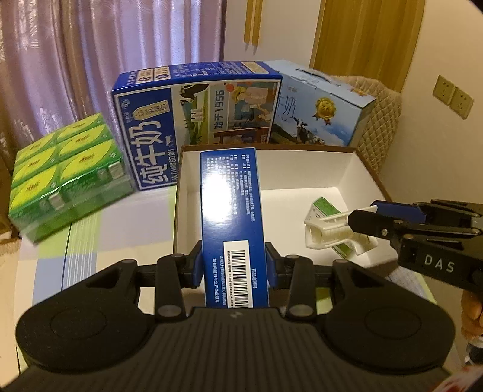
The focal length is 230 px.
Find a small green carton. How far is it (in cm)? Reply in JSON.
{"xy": [324, 208], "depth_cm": 37.6}
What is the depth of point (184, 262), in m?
0.107
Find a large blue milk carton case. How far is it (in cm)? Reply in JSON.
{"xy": [196, 121], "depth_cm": 36.8}
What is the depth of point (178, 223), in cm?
27.6
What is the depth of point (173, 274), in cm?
8.4
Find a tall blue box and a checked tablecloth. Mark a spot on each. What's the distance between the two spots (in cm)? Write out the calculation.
Tall blue box: pixel (231, 211), depth ≈ 13.9 cm
Checked tablecloth: pixel (91, 241), depth ≈ 35.3 cm
Offset across the image ≈ 28.1 cm
Depth offset = 35.3 − 13.9 = 21.4 cm
Distance = √(offset across the image² + depth offset²) = √(28.1² + 21.4²) = 35.3 cm
